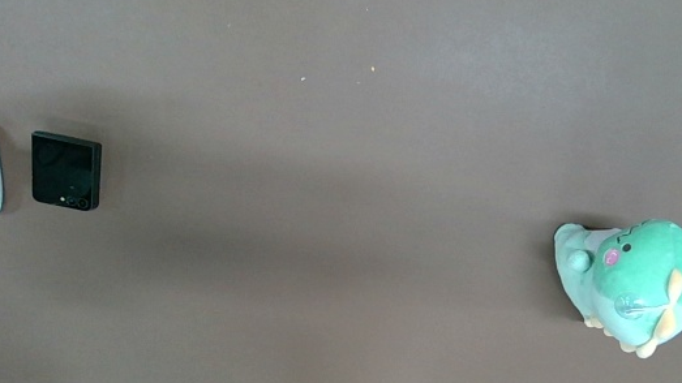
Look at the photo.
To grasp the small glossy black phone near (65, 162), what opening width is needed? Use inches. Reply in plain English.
The estimated width of the small glossy black phone near (65, 162) is 3.1 inches.
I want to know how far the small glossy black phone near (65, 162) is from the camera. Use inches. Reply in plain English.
The estimated depth of the small glossy black phone near (65, 162) from the camera is 23.2 inches.
